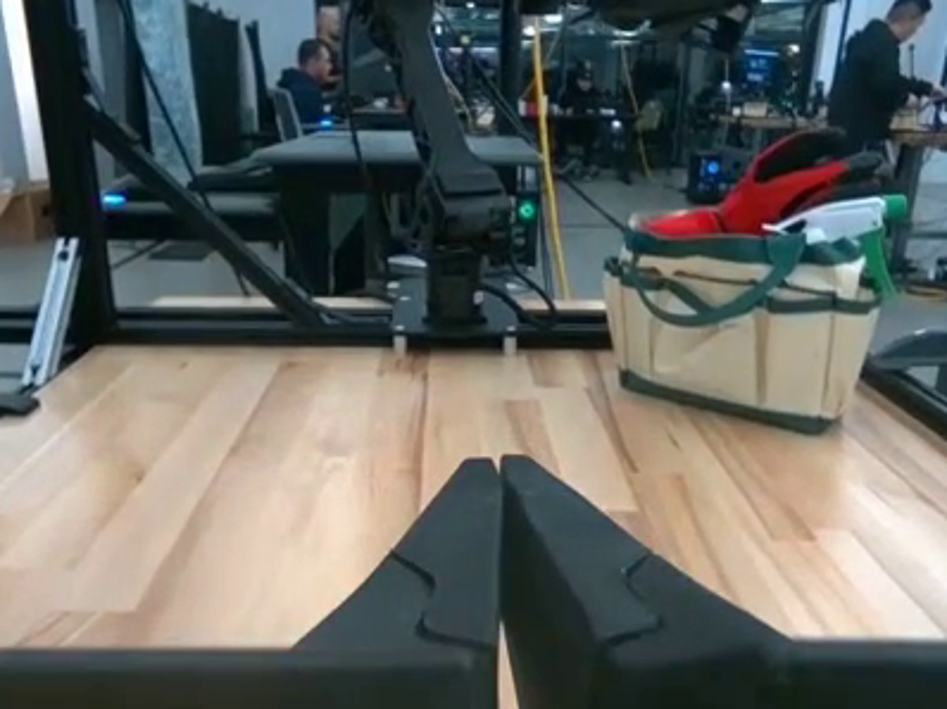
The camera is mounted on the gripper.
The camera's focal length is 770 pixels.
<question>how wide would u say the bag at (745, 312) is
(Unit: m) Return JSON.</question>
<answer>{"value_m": 0.139}</answer>
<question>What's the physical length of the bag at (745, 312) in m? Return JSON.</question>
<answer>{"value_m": 0.196}</answer>
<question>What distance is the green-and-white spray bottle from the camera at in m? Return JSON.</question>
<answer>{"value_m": 0.554}</answer>
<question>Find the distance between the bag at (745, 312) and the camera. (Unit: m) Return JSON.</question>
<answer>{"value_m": 0.560}</answer>
